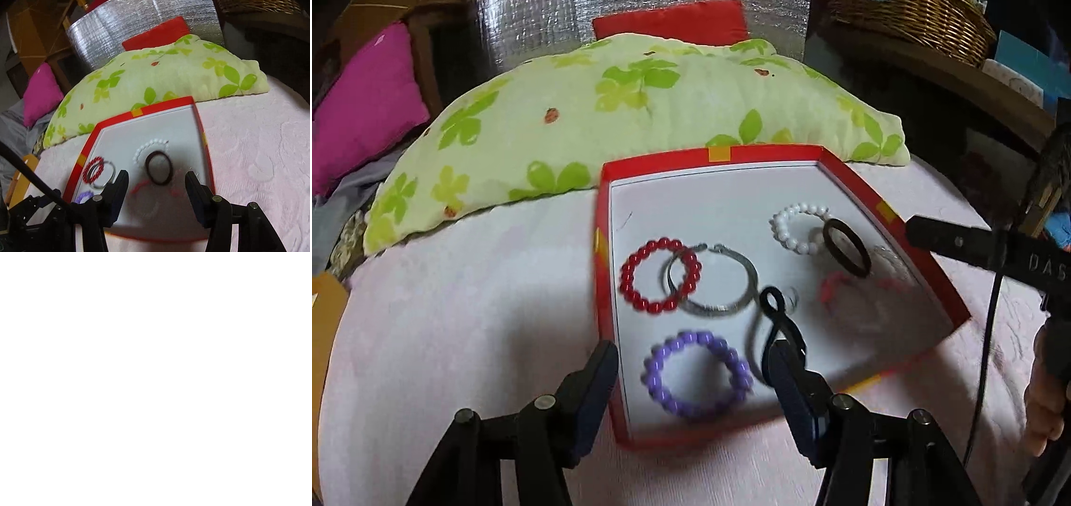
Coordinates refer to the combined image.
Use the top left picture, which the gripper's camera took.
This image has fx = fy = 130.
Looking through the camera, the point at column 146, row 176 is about 197 millimetres away.
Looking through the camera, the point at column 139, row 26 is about 648 millimetres away.
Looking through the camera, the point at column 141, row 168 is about 212 millimetres away.
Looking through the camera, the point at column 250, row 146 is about 174 millimetres away.
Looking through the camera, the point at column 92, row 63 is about 847 millimetres away.
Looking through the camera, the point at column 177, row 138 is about 236 millimetres away.
